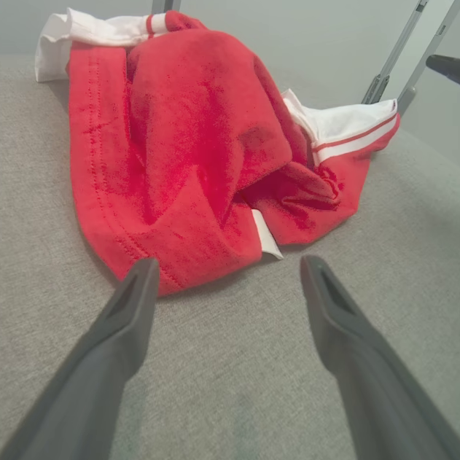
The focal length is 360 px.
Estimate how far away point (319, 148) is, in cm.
28.5
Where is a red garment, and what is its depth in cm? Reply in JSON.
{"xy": [192, 154], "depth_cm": 18.7}
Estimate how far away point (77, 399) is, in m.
0.063
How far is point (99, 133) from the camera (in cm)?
19.5
